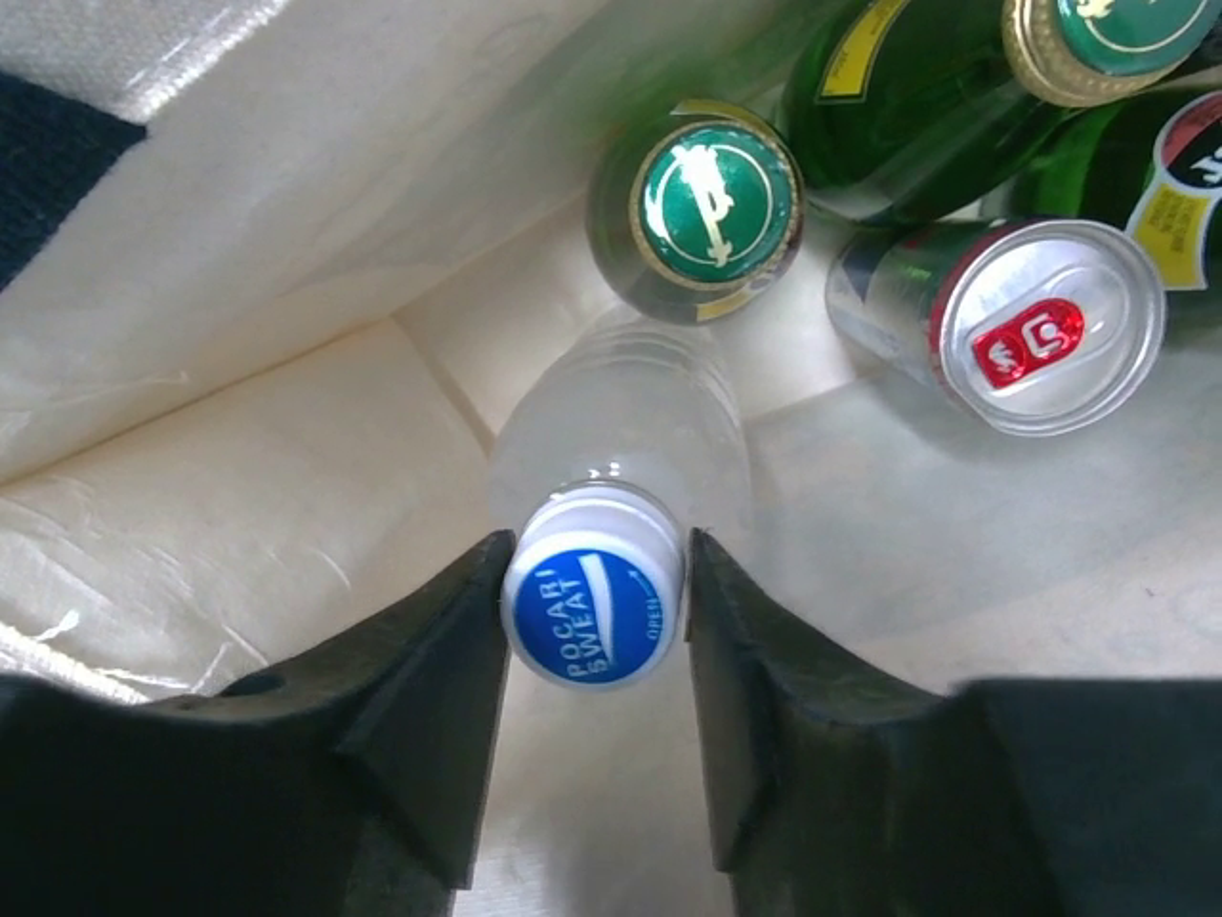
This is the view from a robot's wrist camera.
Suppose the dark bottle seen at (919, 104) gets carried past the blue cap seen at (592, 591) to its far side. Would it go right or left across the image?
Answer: left
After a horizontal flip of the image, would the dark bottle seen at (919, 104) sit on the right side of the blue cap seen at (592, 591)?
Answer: no
